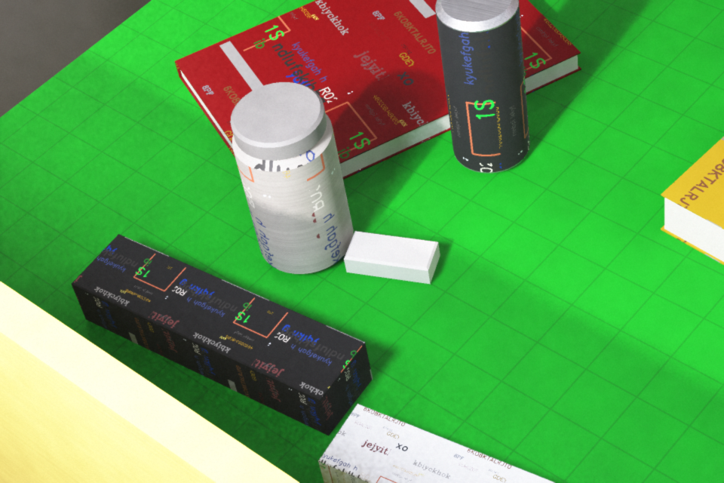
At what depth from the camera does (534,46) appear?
3.702 ft

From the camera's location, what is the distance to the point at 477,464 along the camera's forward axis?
0.87 metres

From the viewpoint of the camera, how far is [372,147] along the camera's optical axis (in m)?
1.08

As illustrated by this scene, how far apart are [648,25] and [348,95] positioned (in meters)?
0.23

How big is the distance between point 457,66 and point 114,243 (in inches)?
9.89

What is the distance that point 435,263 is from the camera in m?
1.01

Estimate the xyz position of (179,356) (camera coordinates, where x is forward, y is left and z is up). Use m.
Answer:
(0.984, 0.115, -0.073)

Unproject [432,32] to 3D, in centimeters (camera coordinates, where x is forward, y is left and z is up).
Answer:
(115.4, -5.2, 15.5)

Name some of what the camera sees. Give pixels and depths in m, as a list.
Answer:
- box (225,333): 0.956 m
- jar (292,177): 0.959 m

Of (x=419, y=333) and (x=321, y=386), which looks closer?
(x=321, y=386)

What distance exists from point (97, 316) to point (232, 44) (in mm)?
266

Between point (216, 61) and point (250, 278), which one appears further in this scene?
point (216, 61)

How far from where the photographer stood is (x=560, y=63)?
43.99 inches

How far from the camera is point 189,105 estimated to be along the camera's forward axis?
116.1 centimetres

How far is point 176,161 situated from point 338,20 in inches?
6.66

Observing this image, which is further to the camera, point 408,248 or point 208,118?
point 208,118

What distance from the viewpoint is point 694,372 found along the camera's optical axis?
0.94 m

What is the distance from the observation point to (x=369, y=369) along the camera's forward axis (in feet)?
3.13
